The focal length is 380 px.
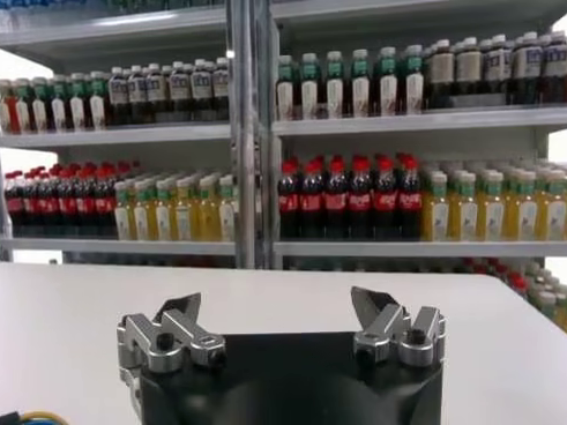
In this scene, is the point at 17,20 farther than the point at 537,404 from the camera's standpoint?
Yes

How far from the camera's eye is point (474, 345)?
42.4 centimetres

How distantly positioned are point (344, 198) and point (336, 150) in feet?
1.06

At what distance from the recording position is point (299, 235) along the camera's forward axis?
116.1 centimetres

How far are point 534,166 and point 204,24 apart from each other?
3.490 feet

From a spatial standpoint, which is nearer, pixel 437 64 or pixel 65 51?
pixel 437 64

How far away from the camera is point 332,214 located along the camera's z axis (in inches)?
44.05

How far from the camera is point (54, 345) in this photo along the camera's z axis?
431mm

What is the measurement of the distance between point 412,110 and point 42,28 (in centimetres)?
119.8

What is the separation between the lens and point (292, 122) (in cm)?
109.0

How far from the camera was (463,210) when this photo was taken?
104.4cm

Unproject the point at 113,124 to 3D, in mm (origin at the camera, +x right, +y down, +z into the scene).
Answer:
(-561, -291, 1222)

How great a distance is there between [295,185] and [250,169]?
0.536ft

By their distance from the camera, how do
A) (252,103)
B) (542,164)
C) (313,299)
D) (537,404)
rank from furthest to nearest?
(542,164) > (252,103) > (313,299) > (537,404)

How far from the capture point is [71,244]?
1.23m

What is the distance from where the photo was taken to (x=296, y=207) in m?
1.13

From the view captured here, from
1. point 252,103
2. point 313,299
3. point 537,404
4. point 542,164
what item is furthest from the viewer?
point 542,164

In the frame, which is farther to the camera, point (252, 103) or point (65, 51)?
point (65, 51)

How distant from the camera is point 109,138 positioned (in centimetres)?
118.1

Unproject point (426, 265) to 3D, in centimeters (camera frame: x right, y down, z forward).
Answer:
(46.9, 17.3, 126.0)

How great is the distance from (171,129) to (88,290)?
2.171 feet

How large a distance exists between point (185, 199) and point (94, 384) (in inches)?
33.97

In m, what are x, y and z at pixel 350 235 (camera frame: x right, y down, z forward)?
(0.197, 0.066, 1.128)
